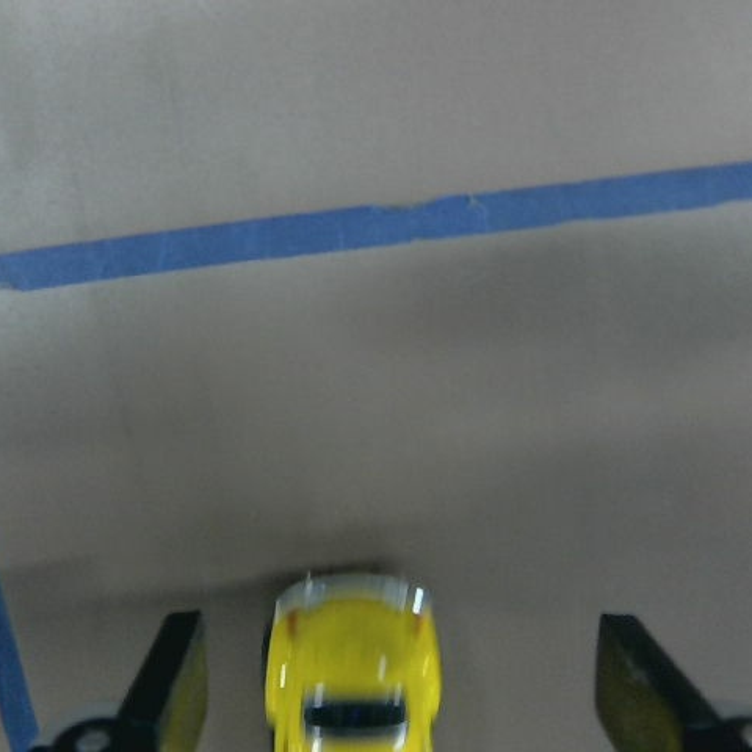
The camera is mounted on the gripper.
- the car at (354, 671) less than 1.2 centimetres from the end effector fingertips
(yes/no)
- No
